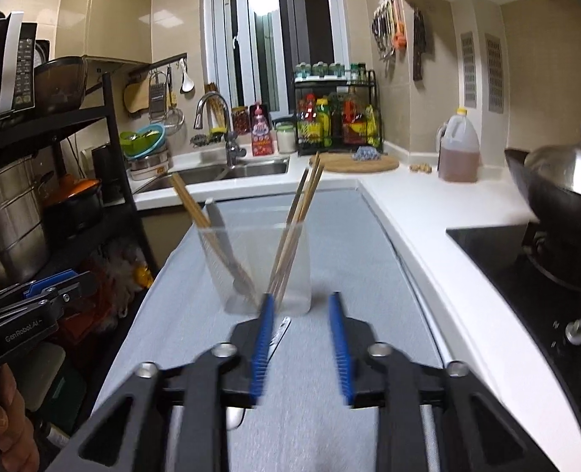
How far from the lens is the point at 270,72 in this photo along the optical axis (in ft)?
4.01

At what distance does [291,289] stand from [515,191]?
829 millimetres

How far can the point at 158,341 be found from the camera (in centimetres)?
34.4

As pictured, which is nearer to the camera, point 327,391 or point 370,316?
point 327,391

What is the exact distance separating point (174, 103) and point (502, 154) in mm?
1567

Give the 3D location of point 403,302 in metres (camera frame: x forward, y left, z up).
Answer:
(0.369, -0.176, -0.104)

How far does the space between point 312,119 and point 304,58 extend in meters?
0.44

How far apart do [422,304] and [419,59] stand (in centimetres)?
82.9

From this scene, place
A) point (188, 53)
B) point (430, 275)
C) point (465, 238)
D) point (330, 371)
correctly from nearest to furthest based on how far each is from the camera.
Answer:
1. point (330, 371)
2. point (430, 275)
3. point (465, 238)
4. point (188, 53)

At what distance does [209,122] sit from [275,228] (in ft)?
3.98

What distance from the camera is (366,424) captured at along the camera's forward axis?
21.5 centimetres

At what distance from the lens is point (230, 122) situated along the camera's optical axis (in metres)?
1.26

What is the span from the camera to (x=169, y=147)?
4.306ft

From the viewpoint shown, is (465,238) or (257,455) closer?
(257,455)

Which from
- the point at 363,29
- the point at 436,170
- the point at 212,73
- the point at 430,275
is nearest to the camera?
the point at 430,275

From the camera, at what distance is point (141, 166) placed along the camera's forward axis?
1.16 metres

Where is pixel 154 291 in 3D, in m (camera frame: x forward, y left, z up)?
(0.460, 0.272, -0.109)

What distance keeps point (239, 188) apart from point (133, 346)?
0.60 m

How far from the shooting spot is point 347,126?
1107 millimetres

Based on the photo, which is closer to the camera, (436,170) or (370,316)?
(370,316)

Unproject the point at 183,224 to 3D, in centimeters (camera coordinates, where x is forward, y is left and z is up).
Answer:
(89.5, 39.2, 4.4)

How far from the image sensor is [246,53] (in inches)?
46.13

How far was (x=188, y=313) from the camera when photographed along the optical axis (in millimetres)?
399
